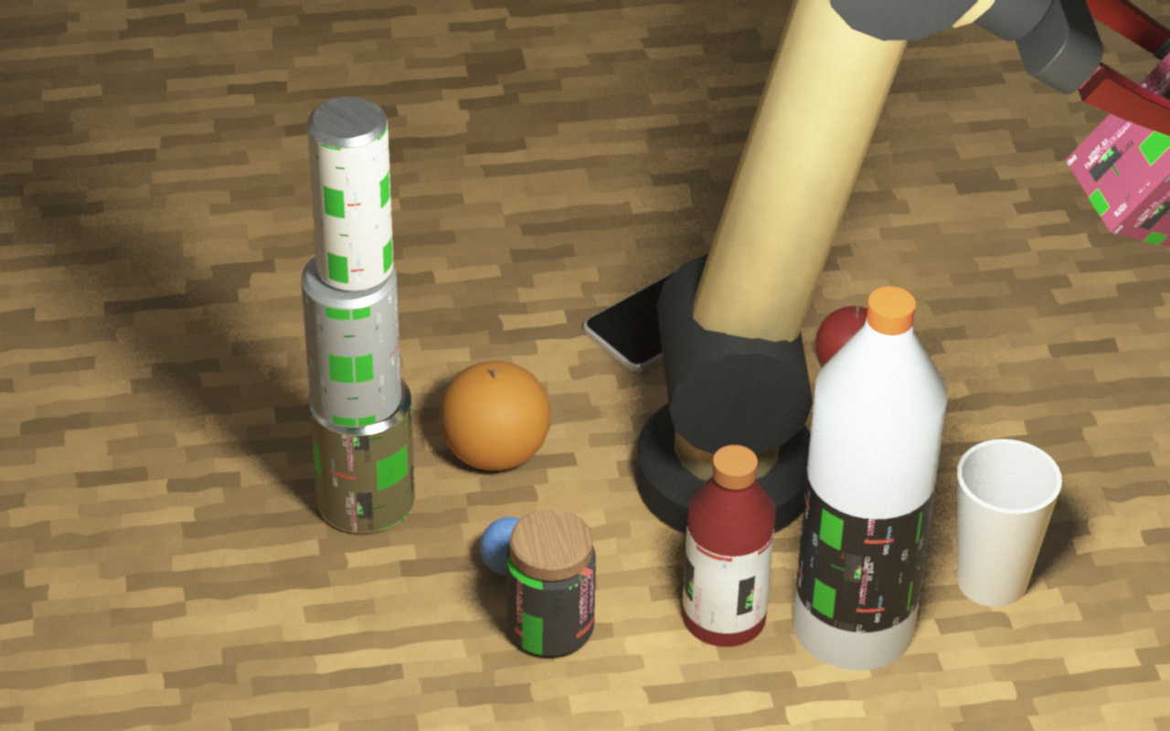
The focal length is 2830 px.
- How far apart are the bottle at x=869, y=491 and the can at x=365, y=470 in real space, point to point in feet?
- Approximately 1.3 feet.
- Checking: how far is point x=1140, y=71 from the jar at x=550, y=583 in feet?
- Approximately 2.9 feet.
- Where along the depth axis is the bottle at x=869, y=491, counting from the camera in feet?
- Approximately 6.2 feet.
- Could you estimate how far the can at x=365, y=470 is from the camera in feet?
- Approximately 6.7 feet.
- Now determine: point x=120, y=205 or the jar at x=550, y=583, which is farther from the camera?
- Point x=120, y=205.
